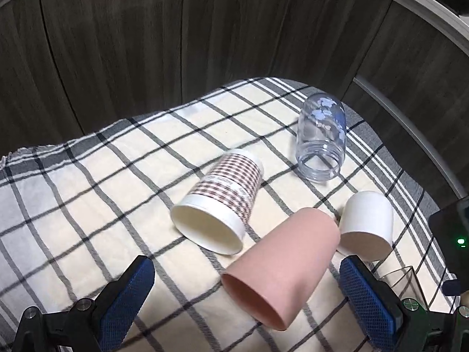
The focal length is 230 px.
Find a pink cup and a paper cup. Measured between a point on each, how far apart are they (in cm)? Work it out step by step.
Pink cup: pixel (272, 279), depth ≈ 15.3 cm
Paper cup: pixel (212, 216), depth ≈ 17.2 cm
Gap across the image ≈ 6.3 cm
Depth gap = 17.2 - 15.3 = 1.9 cm
Total distance = √(gap across the image² + depth gap²) = √(6.3² + 1.9²) = 6.6 cm
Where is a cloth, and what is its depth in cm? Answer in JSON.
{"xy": [57, 221], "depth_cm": 19.7}
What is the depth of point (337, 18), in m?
0.54
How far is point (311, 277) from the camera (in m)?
0.17
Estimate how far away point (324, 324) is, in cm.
20.3
